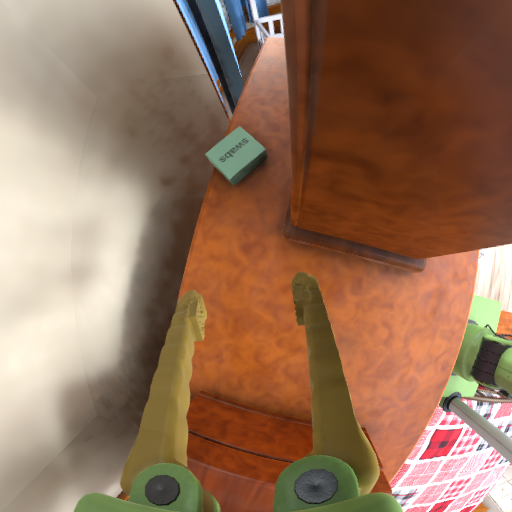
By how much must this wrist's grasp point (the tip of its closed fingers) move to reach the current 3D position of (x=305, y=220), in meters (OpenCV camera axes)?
(0.043, -0.058, 0.003)

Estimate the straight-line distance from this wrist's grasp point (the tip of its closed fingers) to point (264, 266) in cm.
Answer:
7.0

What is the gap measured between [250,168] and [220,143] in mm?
44

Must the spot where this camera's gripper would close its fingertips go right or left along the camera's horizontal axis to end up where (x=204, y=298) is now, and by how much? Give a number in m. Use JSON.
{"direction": "left", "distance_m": 0.049}

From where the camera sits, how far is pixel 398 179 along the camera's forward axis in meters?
0.072

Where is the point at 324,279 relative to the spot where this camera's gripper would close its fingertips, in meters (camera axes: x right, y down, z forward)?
(0.074, -0.008, 0.056)

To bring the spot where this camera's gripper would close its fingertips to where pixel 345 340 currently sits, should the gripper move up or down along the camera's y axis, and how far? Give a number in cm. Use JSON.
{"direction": "down", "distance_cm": 5.5}

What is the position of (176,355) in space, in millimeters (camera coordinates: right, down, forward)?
(-36, 45, 96)

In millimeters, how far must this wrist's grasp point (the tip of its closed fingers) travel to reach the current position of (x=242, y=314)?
71

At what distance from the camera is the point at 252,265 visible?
238 millimetres

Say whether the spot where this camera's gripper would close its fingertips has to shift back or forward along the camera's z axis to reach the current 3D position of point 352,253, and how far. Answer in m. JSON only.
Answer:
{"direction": "forward", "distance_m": 0.034}

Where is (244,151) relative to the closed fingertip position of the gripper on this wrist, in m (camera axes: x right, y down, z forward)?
(-0.006, -0.140, 0.058)

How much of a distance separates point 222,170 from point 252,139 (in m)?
0.047

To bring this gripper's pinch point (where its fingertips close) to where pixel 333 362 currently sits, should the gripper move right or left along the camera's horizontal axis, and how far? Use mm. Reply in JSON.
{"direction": "right", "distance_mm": 34}

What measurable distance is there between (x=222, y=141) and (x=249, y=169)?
0.044 m

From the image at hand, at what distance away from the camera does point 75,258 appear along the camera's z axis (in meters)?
0.179

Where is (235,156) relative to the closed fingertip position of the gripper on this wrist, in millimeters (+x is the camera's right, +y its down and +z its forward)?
(-16, -135, 59)

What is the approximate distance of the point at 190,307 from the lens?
147 mm

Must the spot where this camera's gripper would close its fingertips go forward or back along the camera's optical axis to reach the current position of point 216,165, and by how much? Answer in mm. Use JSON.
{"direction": "forward", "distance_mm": 62}

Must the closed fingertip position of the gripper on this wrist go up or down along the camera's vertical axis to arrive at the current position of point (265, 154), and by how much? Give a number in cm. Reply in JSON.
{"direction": "up", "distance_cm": 13.9}
